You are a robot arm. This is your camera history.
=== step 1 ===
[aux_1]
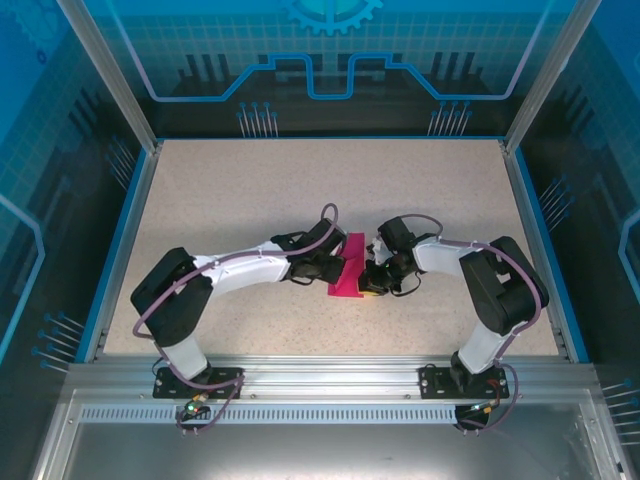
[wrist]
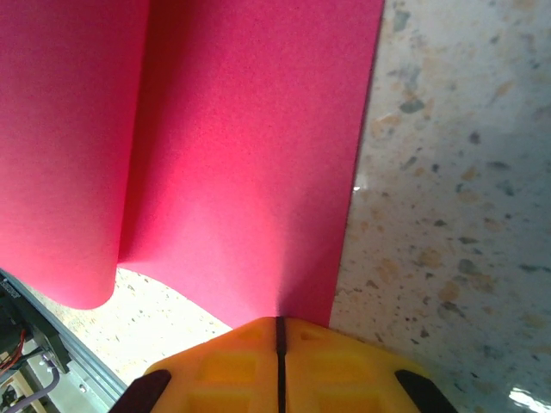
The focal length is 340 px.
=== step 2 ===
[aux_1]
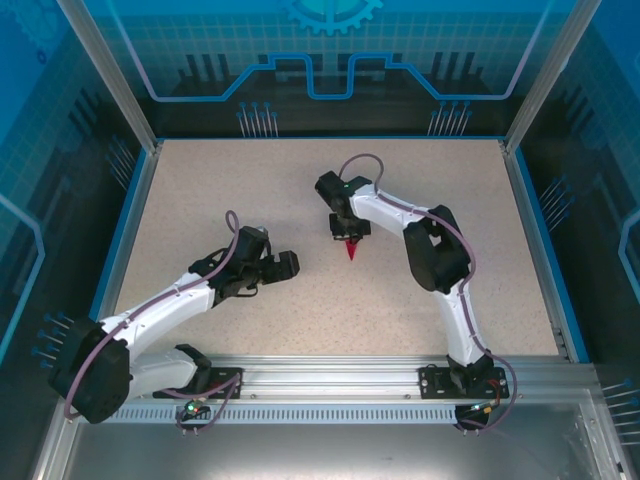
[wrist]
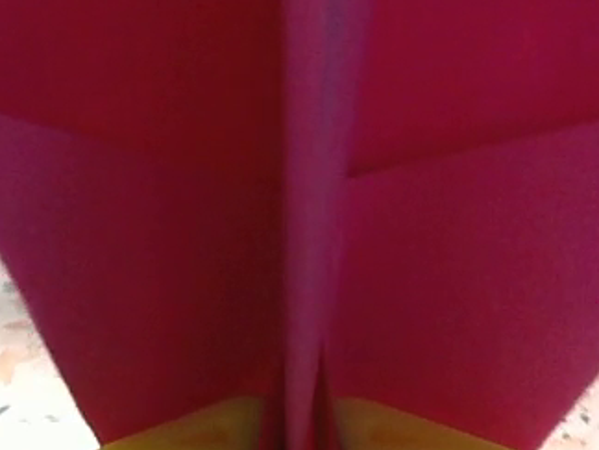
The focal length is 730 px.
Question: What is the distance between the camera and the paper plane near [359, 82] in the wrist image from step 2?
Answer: 9.5 centimeters

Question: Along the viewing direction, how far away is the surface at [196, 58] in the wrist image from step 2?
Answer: 9.3 centimeters

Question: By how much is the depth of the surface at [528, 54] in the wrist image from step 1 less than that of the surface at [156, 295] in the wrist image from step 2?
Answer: 6.4 centimeters

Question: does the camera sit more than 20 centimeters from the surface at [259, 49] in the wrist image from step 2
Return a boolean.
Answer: False

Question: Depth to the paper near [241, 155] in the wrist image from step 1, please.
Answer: 7.3 centimeters

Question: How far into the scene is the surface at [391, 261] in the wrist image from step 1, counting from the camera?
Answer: 6.4 centimeters

